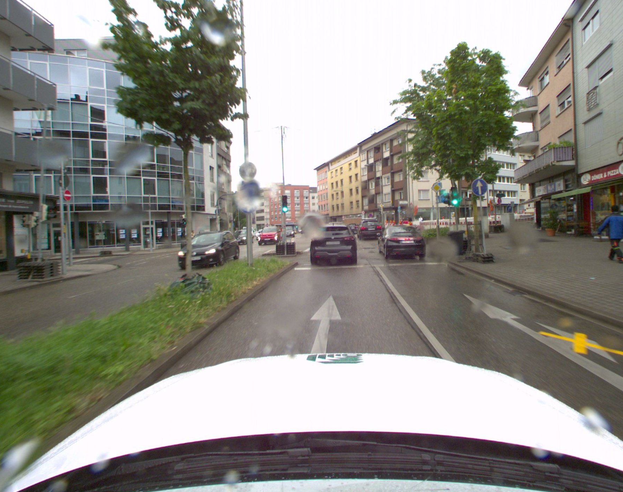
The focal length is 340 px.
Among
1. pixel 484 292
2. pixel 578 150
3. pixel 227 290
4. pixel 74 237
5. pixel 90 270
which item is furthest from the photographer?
pixel 74 237

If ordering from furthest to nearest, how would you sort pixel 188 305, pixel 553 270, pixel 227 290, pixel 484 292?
pixel 553 270 → pixel 484 292 → pixel 227 290 → pixel 188 305

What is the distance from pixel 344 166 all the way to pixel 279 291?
231 ft

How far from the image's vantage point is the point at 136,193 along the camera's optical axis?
31.1 meters

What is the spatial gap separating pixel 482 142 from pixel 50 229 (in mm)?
33395

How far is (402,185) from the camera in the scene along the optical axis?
2056 inches

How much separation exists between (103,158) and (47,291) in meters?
22.5

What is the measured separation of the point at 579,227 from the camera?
63.0ft

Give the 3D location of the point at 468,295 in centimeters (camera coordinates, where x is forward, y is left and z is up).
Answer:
(707, -332, -103)

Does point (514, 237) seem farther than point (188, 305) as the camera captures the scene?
Yes

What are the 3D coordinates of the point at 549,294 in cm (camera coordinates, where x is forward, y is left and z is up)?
(660, -476, -95)

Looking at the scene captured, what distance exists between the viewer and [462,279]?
902 cm

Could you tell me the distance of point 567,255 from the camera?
1172 centimetres

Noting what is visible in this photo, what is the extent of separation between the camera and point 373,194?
64.2 meters

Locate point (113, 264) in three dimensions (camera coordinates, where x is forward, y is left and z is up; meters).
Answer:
(19.79, 10.99, -0.97)

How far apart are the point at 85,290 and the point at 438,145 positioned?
1259 cm

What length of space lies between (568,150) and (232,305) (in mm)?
21659

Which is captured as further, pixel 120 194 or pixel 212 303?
pixel 120 194

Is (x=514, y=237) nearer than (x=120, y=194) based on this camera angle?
Yes

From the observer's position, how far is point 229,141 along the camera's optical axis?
6.96 m

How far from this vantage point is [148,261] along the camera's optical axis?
1985cm

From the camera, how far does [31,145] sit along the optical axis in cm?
1497

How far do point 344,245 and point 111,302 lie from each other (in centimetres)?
742
